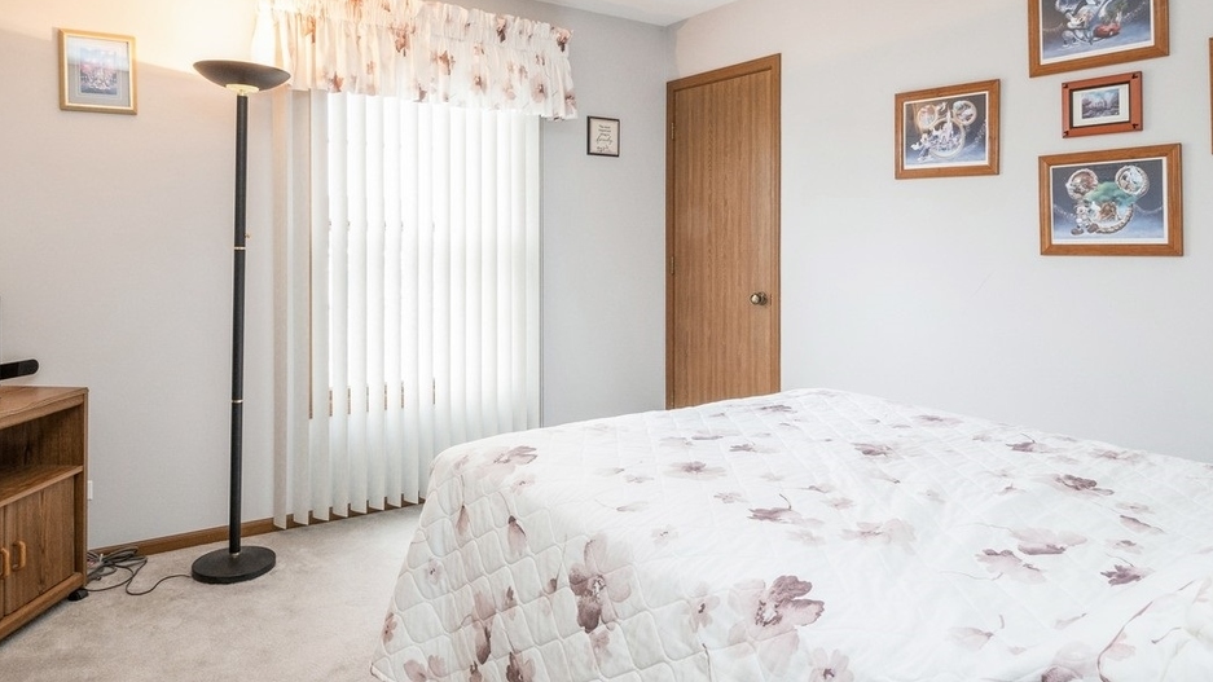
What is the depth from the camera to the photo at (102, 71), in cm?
276.1
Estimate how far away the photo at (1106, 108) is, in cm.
251.8
